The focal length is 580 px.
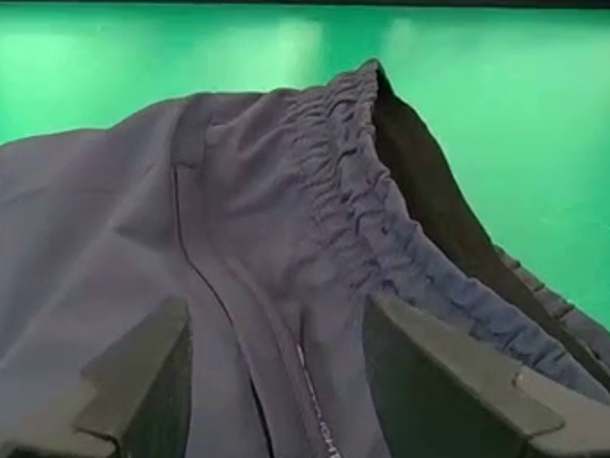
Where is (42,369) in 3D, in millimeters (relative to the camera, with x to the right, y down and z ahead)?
(-97, 52, 202)

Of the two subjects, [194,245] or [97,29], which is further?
[97,29]

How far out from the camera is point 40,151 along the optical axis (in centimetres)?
27.9

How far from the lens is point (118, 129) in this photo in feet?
0.930

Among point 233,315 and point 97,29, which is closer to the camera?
point 233,315

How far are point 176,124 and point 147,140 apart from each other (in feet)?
0.056

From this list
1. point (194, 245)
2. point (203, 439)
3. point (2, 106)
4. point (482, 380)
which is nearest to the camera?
point (482, 380)

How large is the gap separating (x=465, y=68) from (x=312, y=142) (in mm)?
188

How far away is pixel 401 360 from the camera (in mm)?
90

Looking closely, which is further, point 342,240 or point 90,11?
point 90,11

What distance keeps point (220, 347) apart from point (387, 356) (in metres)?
0.122

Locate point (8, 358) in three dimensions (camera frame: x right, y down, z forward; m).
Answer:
(-0.118, 0.052, 0.216)

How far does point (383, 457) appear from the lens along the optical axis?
0.668ft

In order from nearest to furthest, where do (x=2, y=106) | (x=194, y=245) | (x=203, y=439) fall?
(x=203, y=439) < (x=194, y=245) < (x=2, y=106)

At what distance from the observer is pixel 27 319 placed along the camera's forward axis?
22.6cm

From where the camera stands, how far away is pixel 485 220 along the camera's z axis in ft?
1.067

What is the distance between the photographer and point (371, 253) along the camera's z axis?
239 millimetres

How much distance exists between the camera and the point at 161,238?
23.9 centimetres

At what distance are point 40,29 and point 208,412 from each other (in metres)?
0.353

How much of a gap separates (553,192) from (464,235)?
10.8cm

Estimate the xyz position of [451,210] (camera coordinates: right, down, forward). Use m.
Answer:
(0.065, -0.008, 0.273)

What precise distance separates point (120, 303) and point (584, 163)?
0.924 feet

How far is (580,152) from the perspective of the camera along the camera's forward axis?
1.206ft
